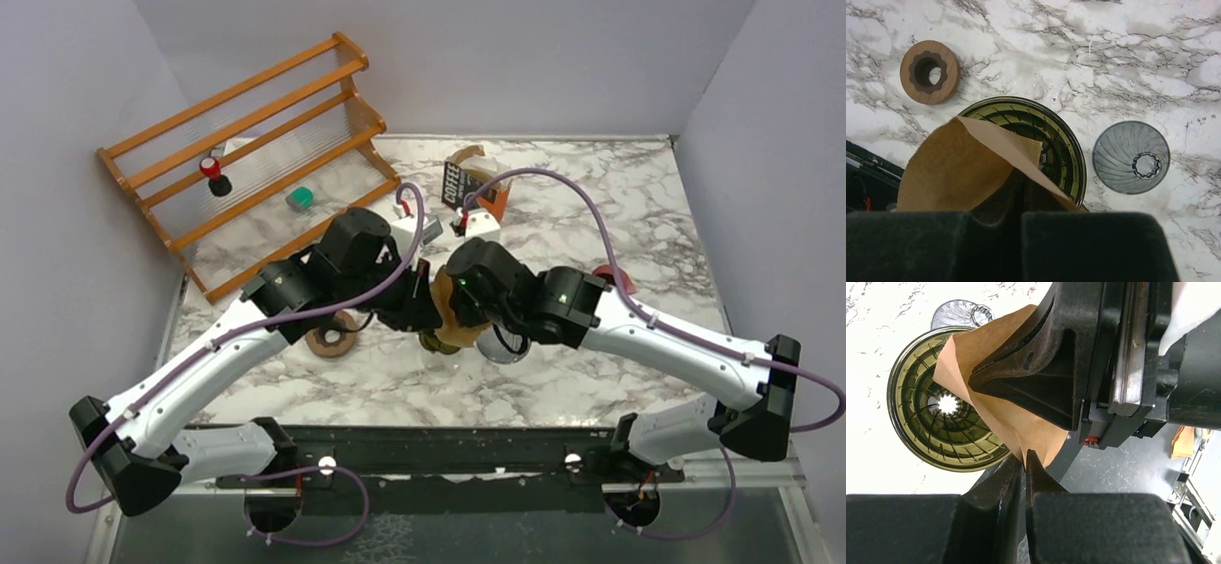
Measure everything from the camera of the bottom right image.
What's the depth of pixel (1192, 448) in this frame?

Somewhere near 75.7 cm.

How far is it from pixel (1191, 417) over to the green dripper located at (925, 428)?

Roughly 17.4 cm in a straight line.

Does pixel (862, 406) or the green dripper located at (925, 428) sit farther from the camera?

Pixel (862, 406) is the farther one.

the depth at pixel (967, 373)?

About 15.5 cm from the camera.

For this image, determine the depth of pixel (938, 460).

The depth is 16.3 cm.

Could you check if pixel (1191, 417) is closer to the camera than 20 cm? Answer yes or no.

yes

